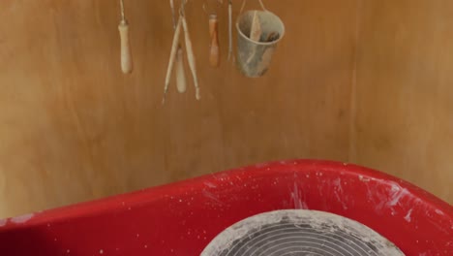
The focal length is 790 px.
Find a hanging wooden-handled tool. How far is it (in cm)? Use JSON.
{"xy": [190, 53], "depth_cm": 134.7}
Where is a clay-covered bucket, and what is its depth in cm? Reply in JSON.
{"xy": [260, 48], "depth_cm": 136.2}
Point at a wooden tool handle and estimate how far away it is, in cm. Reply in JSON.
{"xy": [125, 48], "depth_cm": 132.2}
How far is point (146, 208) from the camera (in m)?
1.365
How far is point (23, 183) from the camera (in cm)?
149.6
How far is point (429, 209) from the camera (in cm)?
133.5
